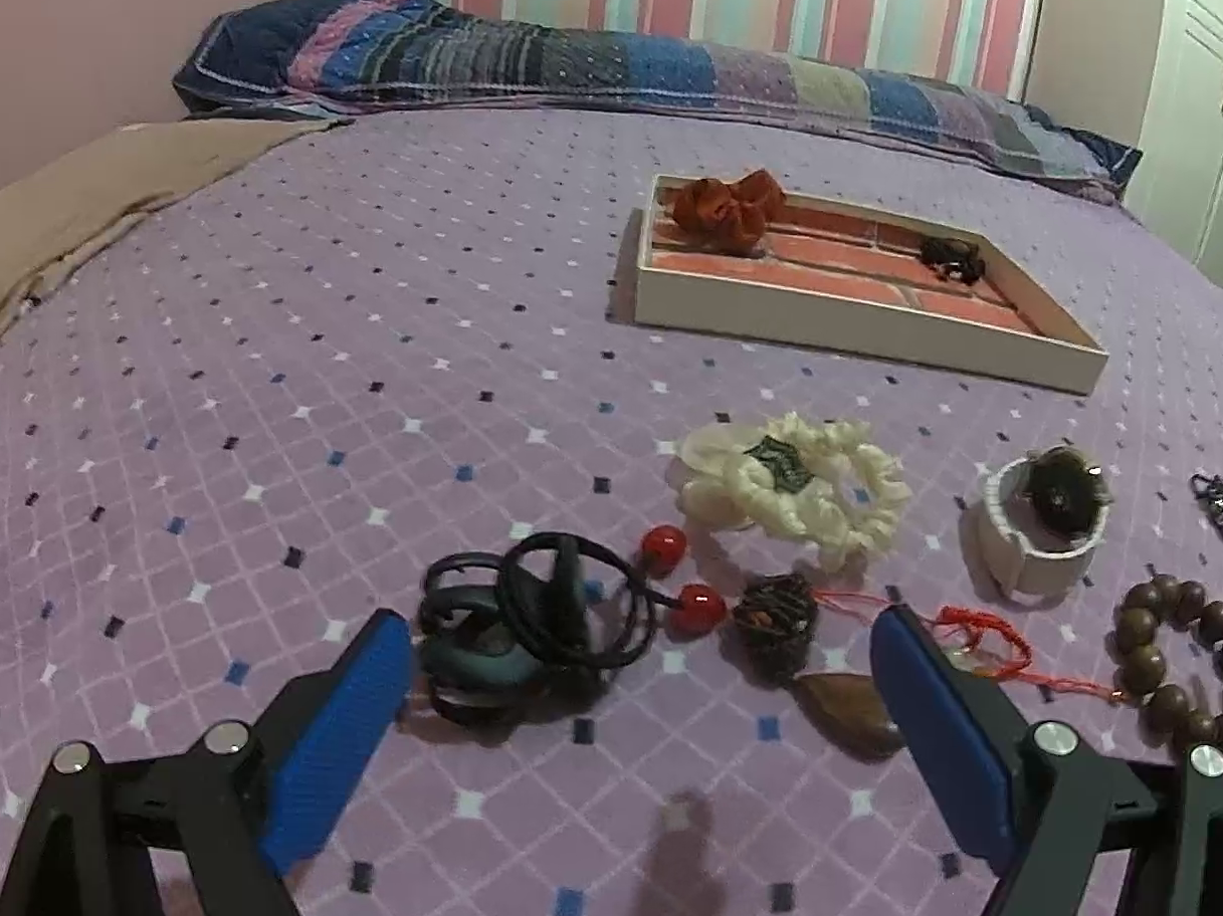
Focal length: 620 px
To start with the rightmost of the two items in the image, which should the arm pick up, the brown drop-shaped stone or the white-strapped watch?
the white-strapped watch
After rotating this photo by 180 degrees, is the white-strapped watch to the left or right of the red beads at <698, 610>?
left
